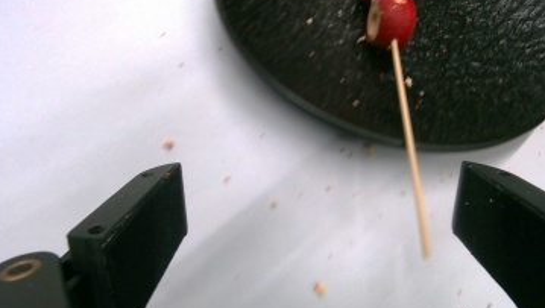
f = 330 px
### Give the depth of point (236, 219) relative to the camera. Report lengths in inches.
5.7 inches.

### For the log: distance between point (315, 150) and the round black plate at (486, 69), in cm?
11.2 centimetres.

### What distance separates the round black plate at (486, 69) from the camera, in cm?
18.1 centimetres.

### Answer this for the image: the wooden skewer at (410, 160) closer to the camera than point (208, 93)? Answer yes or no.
Yes.

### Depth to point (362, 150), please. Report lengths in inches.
6.5 inches.

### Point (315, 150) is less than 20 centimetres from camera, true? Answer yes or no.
Yes.

